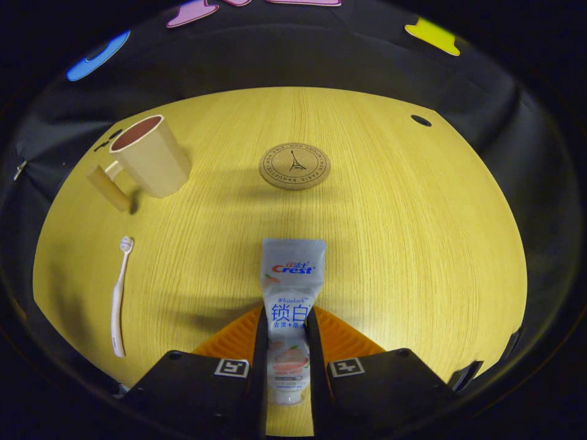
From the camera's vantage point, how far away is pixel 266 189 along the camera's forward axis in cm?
23.3

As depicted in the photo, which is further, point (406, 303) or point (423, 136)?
point (423, 136)

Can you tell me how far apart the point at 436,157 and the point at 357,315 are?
334mm

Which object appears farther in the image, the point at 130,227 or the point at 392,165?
the point at 392,165

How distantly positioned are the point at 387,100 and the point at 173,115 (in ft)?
1.829

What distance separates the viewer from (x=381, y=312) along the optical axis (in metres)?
0.159

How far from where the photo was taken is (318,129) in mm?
300

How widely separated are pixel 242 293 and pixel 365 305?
0.389ft

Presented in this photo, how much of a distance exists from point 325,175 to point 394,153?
141 mm

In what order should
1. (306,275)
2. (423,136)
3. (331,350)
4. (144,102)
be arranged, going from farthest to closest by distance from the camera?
1. (144,102)
2. (423,136)
3. (306,275)
4. (331,350)

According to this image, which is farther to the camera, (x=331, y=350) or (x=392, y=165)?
(x=392, y=165)

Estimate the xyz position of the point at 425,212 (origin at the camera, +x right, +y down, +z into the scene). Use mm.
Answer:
(173, -12, 217)

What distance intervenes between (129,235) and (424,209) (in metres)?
0.395

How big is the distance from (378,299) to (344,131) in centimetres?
29.1

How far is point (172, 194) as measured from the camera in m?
0.230

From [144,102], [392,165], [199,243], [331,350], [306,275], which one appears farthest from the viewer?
[144,102]

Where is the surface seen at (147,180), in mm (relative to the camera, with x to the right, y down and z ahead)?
(-180, -57, 190)

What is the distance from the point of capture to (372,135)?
297 millimetres

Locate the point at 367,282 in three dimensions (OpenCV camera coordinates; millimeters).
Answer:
(73, 69, 176)

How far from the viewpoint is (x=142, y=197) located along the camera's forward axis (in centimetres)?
22.8

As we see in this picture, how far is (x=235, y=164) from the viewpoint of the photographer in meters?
0.256

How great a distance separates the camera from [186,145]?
11.31 inches

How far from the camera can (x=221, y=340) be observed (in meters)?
0.089
